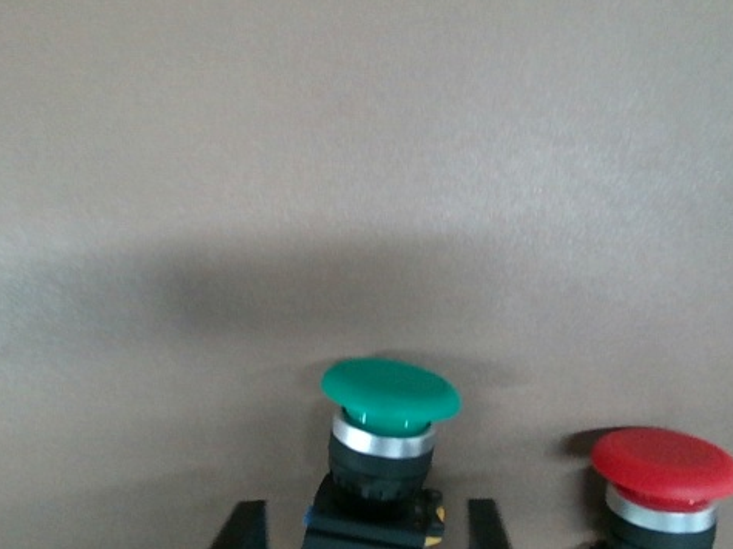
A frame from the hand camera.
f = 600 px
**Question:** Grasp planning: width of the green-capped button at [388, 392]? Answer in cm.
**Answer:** 4 cm

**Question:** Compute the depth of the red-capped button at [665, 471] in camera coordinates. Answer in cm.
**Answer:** 15 cm

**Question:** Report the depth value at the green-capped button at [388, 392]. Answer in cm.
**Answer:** 15 cm

